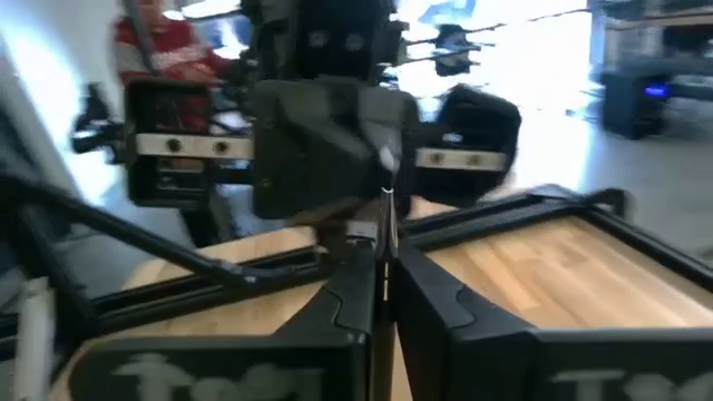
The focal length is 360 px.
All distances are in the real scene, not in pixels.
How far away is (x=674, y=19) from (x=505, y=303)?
11.312ft

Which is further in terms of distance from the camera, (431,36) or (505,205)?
(431,36)

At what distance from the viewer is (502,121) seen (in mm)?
183

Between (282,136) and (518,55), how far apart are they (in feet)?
14.743

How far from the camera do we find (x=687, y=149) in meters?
2.478

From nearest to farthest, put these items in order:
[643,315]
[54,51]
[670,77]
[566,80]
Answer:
1. [643,315]
2. [670,77]
3. [54,51]
4. [566,80]

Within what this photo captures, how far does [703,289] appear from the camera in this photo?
380 millimetres

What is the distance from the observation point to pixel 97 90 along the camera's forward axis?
4.722 feet

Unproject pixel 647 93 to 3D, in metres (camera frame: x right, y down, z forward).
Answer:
(2.217, -0.795, 2.710)

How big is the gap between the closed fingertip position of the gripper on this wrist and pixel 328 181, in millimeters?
33

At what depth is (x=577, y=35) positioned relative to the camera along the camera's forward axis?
144.43 inches

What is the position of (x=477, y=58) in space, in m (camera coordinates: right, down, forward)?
(1.379, -1.565, 4.041)

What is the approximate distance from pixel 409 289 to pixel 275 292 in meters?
0.458

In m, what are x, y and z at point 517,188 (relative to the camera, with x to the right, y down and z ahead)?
(0.281, -0.017, 0.621)

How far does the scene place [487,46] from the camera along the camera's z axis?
13.045ft

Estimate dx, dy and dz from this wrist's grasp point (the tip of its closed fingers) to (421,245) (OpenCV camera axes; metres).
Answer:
(0.088, 0.050, 0.418)

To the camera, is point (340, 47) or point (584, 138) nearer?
point (340, 47)

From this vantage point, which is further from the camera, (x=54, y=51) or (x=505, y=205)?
(x=54, y=51)

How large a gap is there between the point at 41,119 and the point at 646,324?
400.8cm

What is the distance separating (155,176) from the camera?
0.163 m

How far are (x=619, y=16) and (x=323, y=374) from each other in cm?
419.5

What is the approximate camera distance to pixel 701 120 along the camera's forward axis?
2801mm

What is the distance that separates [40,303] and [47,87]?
12.003 feet

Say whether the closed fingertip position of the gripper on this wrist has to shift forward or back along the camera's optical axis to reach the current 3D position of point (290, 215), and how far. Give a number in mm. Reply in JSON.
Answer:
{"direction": "forward", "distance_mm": 35}

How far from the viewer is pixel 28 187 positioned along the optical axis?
40.5 centimetres

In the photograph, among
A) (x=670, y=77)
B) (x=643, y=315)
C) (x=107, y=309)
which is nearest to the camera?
(x=643, y=315)

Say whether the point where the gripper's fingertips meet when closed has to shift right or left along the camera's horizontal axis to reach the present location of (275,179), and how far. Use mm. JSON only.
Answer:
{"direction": "left", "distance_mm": 42}
